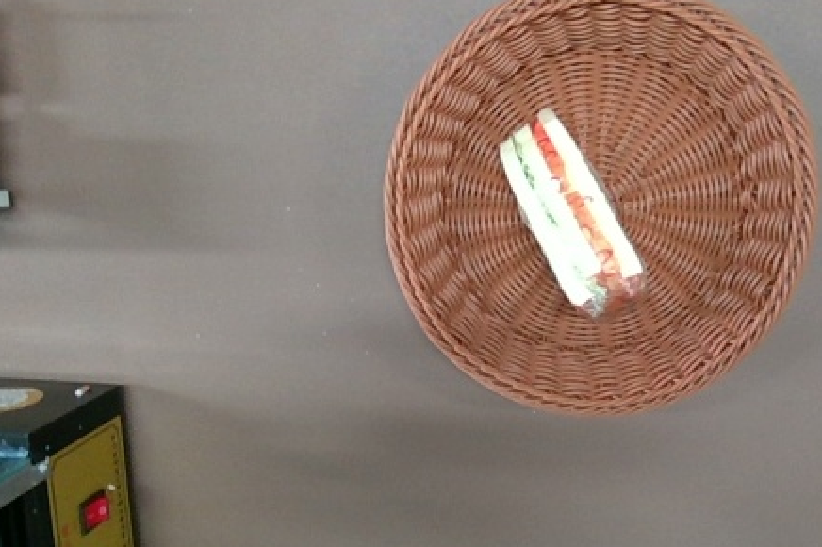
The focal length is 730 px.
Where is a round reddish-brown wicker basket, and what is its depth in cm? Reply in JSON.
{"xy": [464, 116], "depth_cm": 51.8}
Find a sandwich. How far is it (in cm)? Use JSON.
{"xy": [568, 215], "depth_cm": 45.6}
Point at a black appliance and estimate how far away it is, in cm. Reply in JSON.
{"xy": [12, 532], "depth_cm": 50.0}
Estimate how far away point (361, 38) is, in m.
0.526
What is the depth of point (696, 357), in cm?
53.0
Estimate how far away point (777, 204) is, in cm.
50.1
